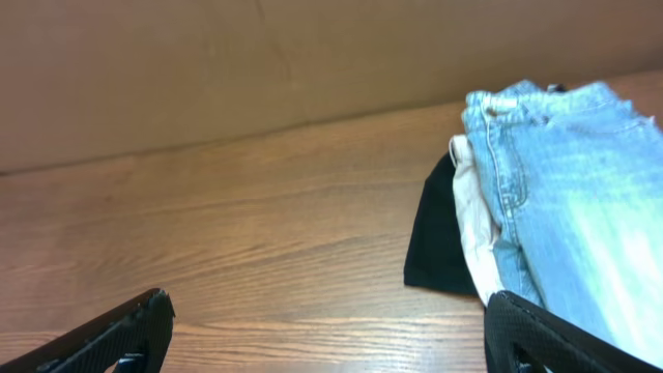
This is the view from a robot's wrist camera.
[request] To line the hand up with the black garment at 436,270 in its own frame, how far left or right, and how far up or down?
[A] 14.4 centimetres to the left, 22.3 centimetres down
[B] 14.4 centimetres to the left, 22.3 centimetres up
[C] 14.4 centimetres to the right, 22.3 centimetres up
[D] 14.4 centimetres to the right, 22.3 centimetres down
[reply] D
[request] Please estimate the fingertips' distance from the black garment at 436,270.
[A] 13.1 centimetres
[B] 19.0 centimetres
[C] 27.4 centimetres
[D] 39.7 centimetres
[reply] D
